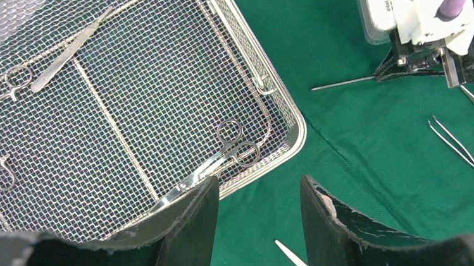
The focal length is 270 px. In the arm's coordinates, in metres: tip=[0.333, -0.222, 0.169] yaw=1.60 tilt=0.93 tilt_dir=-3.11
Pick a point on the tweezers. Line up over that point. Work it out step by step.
Tweezers: at (467, 156)
Spot straight below the gripper: (260, 173)
Error right in the picture ≈ 0.235 m
Error up in the picture ≈ 0.014 m
Picture right, in the arm's axes = (cos(yaw), sin(yaw)) = (cos(1.60), sin(1.60)) = (-0.029, 1.000)
Picture up, in the arm's axes = (-sin(yaw), cos(yaw)) = (-1.000, -0.029)
Move = error right × picture right + error up × picture up = 0.235 × (-0.029, 1.000) + 0.014 × (-1.000, -0.029) = (-0.021, 0.235) m
Goal = tip + move = (0.333, -0.222) + (-0.021, 0.235) = (0.312, 0.013) m
Distance to move = √((-0.021)² + 0.235²) = 0.236 m
Lined up already (within 0.02 m)? 0.236 ≥ 0.02, so no
